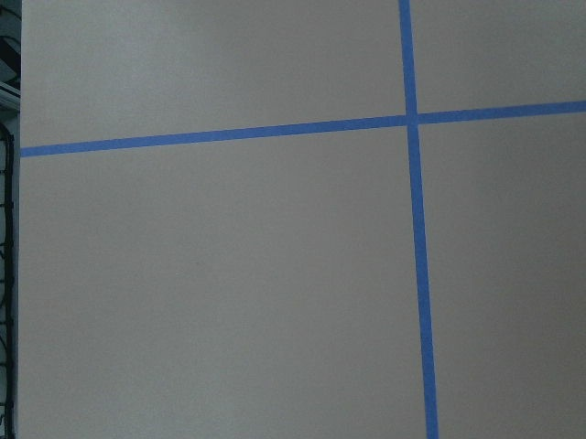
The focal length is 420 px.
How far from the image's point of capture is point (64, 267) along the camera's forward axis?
428mm

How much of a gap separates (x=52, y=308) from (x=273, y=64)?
0.328m

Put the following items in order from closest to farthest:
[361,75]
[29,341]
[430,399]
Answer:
[430,399], [361,75], [29,341]

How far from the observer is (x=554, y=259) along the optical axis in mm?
364

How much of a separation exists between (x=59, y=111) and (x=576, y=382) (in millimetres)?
550

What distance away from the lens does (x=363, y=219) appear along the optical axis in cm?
38.9

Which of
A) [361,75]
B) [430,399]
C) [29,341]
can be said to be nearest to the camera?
[430,399]

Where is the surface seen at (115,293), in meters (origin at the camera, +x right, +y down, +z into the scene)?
(-0.174, 0.071, 0.418)

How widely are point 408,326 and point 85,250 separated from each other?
321mm

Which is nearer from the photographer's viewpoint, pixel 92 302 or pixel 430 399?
pixel 430 399

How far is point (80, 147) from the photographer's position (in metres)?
0.434

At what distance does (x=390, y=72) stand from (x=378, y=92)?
2.2 centimetres

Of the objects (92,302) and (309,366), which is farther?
(92,302)

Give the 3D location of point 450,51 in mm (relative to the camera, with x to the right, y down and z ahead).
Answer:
(143, -155, 387)

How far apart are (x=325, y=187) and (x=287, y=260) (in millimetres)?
77

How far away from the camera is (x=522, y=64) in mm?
377

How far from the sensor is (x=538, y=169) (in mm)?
370

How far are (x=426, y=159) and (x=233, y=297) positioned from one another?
8.61 inches

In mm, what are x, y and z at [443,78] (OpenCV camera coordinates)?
(137, -130, 387)

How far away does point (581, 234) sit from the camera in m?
0.362

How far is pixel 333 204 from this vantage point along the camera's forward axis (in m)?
0.394

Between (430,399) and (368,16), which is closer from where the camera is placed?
(430,399)

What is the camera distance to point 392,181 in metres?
0.387
